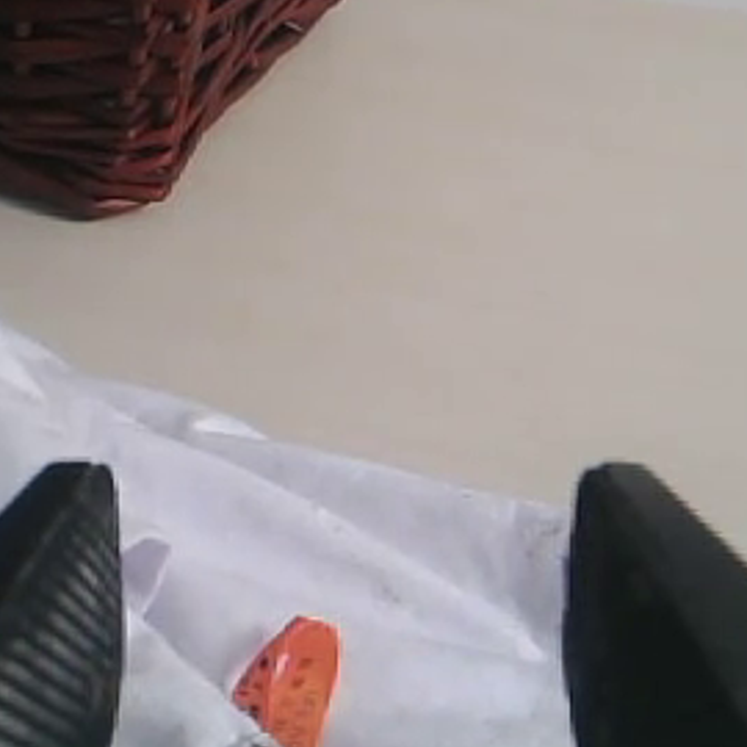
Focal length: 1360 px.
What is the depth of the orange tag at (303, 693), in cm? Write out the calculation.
Physical size ≈ 2.1 cm
Edge pixels: (265, 729), (338, 662)
Apparent size = sqrt((338 - 265)^2 + (729 - 662)^2) = 99 px
Depth = focal length * physical size / apparent size = 1360 * 2.1 / 99 = 28.8 cm
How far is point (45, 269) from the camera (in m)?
0.436
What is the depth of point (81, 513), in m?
0.104
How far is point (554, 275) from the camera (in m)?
0.465
